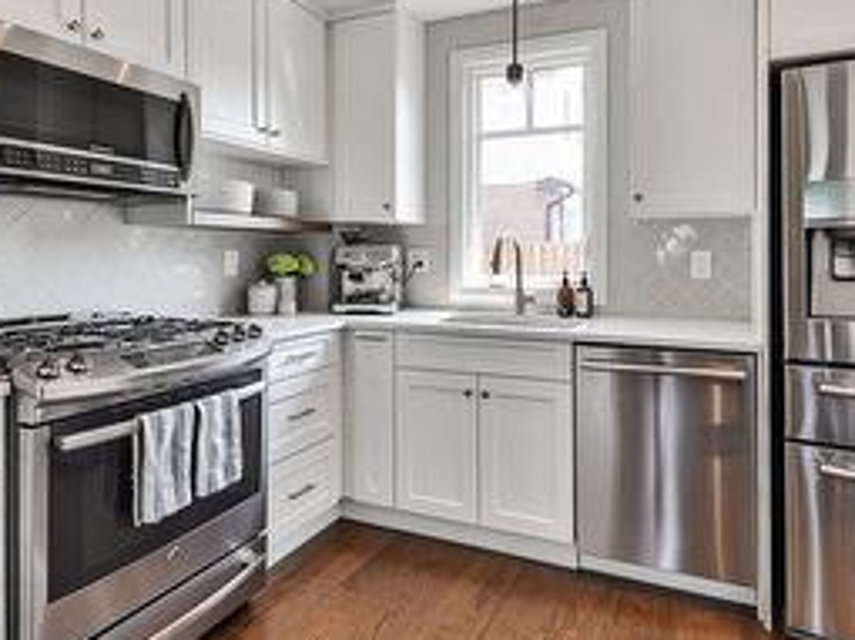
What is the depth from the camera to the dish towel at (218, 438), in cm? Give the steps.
Edges: (218, 394), (218, 492)
Actual size parallel to the image plane ≈ 30.5 cm
Size in the image = 492 − 394 = 98 px
Focal length ≈ 680 px
Depth = focal length × actual size / size in the image = 680 × 30.5 / 98 = 211.6 cm
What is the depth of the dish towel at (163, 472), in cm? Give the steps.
Edges: (161, 409), (161, 521)
Actual size parallel to the image plane ≈ 31.4 cm
Size in the image = 521 − 409 = 112 px
Depth = focal length × actual size / size in the image = 680 × 31.4 / 112 = 190.6 cm
